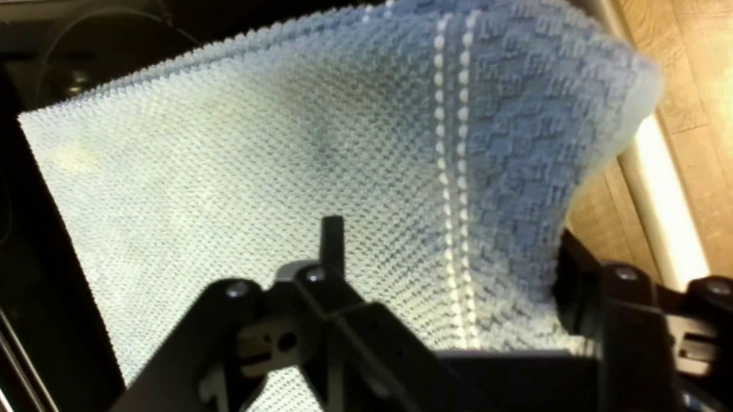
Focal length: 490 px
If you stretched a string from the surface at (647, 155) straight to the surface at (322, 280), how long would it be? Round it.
Around 0.18 meters, point to point.
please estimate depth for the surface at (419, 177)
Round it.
Looks like 0.19 meters.
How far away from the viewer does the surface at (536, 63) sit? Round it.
Depth: 0.17 meters.
